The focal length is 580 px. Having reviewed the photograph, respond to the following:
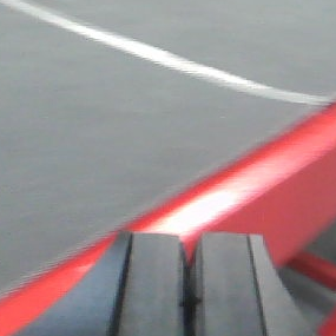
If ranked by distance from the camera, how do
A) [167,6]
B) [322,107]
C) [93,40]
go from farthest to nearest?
1. [167,6]
2. [93,40]
3. [322,107]

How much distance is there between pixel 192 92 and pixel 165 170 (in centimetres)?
15.1

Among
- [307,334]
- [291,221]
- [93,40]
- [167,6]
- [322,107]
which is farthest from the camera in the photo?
[167,6]

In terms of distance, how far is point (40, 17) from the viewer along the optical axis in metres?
0.73

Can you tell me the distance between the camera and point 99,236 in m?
0.33

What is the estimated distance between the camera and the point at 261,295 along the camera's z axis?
10.1 cm

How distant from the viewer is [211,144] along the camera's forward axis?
1.468 feet

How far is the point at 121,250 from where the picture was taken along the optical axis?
115 mm

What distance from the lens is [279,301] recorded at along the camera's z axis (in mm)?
101

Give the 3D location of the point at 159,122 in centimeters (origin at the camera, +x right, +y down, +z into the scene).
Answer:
(-0.7, -3.8, 47.5)

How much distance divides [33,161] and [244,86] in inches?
9.91

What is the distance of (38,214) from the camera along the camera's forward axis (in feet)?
1.15

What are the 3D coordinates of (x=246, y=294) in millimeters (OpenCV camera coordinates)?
(14, 22, 101)

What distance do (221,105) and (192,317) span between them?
432 mm

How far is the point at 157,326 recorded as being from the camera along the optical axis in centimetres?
9.2

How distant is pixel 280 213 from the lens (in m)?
0.41

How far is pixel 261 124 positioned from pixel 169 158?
109mm

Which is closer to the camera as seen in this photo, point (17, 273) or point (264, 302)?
point (264, 302)

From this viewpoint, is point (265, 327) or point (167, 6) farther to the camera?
point (167, 6)

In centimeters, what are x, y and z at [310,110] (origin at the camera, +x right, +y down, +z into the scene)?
(13.2, -5.4, 53.8)

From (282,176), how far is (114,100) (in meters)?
0.18

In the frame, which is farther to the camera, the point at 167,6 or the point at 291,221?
the point at 167,6

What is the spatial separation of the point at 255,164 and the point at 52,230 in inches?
5.78
